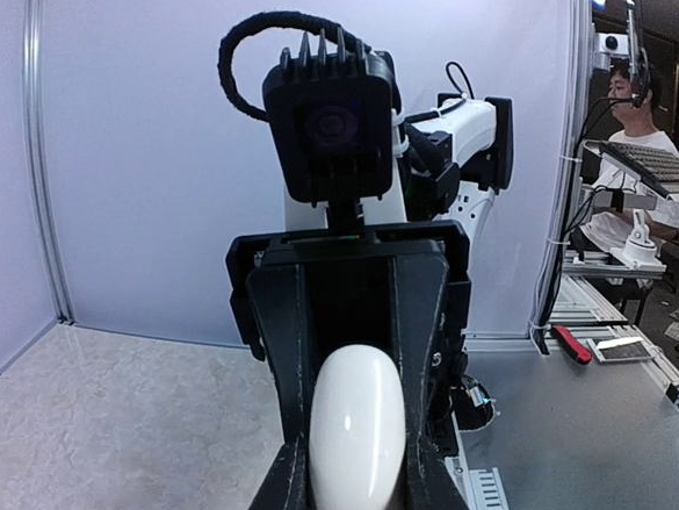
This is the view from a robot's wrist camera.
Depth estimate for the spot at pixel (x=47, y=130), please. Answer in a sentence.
The distance between the camera and the spot at pixel (x=47, y=130) comes out to 0.663 metres.
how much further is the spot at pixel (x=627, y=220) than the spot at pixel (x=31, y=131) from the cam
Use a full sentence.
The offset in depth of the spot at pixel (x=627, y=220) relative to the spot at pixel (x=31, y=131) is 0.477 metres.
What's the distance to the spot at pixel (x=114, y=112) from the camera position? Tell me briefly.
The spot at pixel (x=114, y=112) sits 0.647 metres from the camera.
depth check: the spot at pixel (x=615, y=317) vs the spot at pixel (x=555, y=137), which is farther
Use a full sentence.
Of the spot at pixel (x=615, y=317) and the spot at pixel (x=555, y=137), the camera is farther from the spot at pixel (x=615, y=317).
